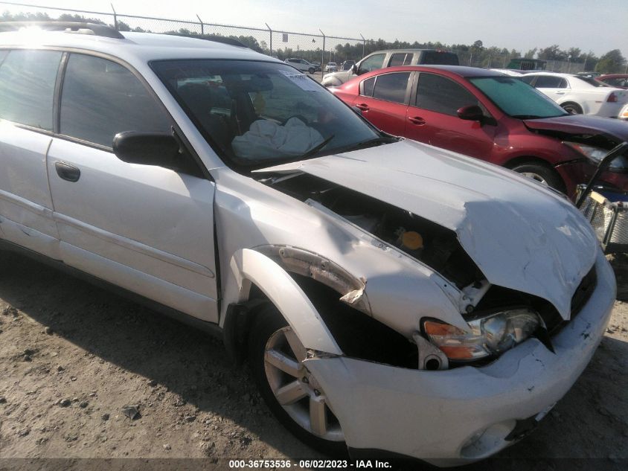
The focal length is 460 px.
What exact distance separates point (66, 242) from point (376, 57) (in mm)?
8896

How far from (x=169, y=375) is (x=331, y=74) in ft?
36.7

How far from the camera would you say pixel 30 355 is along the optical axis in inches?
105

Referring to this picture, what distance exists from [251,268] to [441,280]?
30.6 inches

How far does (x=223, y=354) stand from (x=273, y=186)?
3.84 feet

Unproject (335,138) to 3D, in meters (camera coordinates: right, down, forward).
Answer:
(0.13, -0.58, 2.76)

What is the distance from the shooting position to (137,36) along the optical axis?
10.1 ft

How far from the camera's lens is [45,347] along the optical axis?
9.03ft

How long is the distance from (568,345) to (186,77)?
7.30 ft

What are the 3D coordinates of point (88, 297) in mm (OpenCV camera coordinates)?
(-1619, 443, 3309)

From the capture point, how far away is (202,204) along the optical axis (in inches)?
83.5

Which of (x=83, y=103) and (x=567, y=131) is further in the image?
(x=567, y=131)

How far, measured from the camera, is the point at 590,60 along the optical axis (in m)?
40.5

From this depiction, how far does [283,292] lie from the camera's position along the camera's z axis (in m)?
1.79

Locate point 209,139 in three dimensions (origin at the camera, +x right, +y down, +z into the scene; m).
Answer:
(-0.51, -0.47, 2.27)

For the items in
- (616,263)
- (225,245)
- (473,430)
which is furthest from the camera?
(616,263)

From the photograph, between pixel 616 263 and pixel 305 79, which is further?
pixel 616 263

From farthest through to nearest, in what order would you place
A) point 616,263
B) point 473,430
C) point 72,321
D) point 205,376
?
1. point 616,263
2. point 72,321
3. point 205,376
4. point 473,430

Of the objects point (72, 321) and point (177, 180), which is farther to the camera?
point (72, 321)

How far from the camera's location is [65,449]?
2.06 meters

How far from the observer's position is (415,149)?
2.86 m

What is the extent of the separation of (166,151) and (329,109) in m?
1.27

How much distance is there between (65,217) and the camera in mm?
2649
